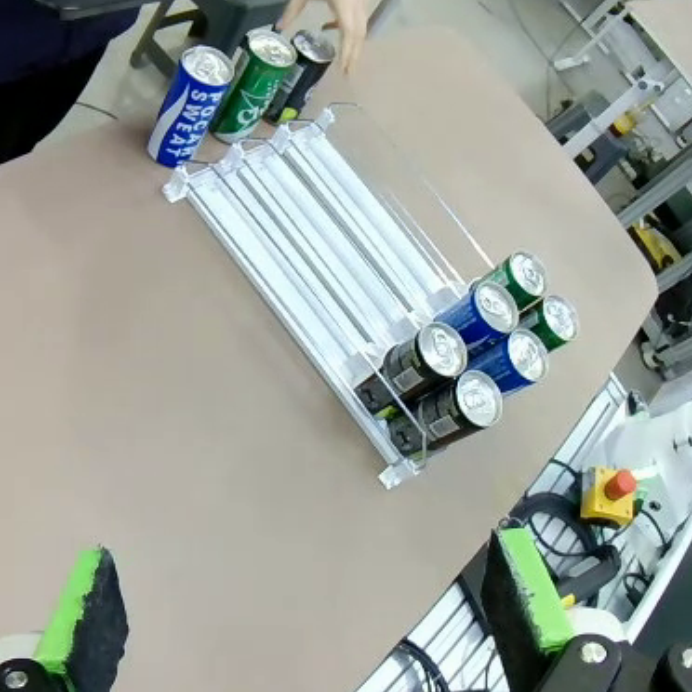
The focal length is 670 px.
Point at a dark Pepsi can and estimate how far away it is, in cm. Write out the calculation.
Position in the image: (516, 361)
Edge pixels: (499, 343), (527, 385)
Span in the image = √((527 - 499)² + (385 - 343)²) = 50 px
Physical span ≈ 4.6 cm
Distance = focal length · physical span / span in the image = 670 · 4.6 / 50 = 61.6 cm
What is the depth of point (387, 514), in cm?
63.4
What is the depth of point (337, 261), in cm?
71.5
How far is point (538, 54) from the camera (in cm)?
318.4
